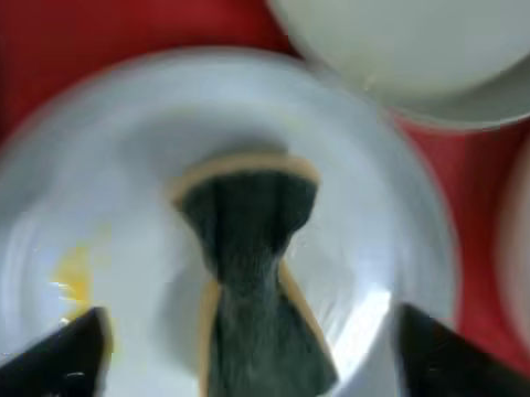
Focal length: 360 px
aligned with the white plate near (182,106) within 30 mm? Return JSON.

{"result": false}

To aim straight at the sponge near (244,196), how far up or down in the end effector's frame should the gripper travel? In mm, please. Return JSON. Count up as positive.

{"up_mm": 22}

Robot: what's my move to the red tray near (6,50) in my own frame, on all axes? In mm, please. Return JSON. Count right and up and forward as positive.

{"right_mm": -90, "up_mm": 64, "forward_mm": 70}

